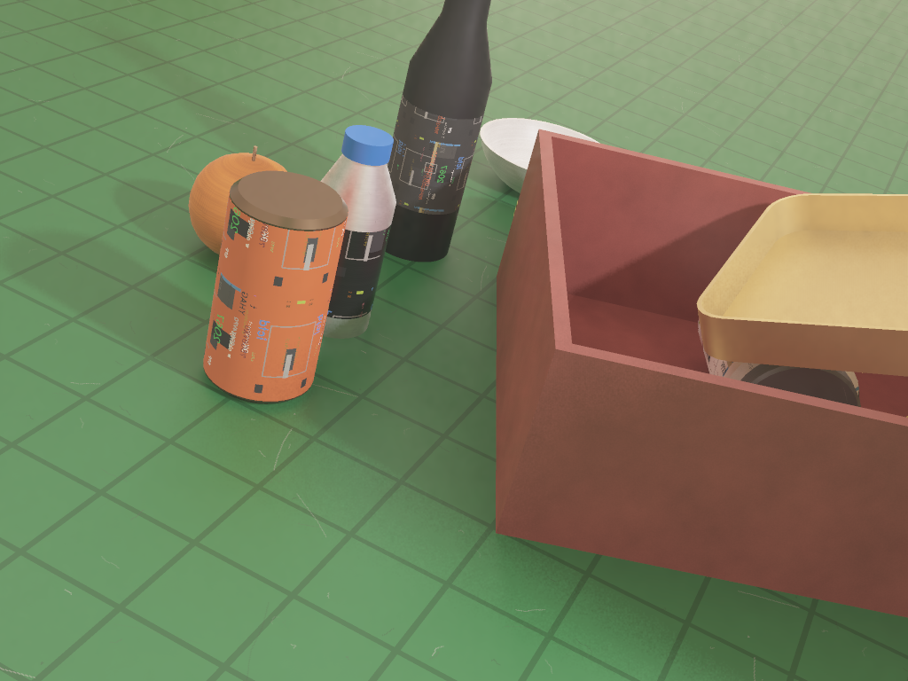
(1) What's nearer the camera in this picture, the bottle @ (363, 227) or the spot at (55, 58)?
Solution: bottle @ (363, 227)
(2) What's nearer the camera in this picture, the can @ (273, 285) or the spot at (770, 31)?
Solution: can @ (273, 285)
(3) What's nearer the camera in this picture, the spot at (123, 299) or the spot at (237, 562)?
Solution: spot at (237, 562)
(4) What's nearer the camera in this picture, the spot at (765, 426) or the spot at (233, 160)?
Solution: spot at (765, 426)
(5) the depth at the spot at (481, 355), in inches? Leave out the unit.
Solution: 32.3
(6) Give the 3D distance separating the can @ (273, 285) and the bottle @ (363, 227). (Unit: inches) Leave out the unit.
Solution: 4.1
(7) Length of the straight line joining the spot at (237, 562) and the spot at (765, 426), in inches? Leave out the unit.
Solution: 10.7
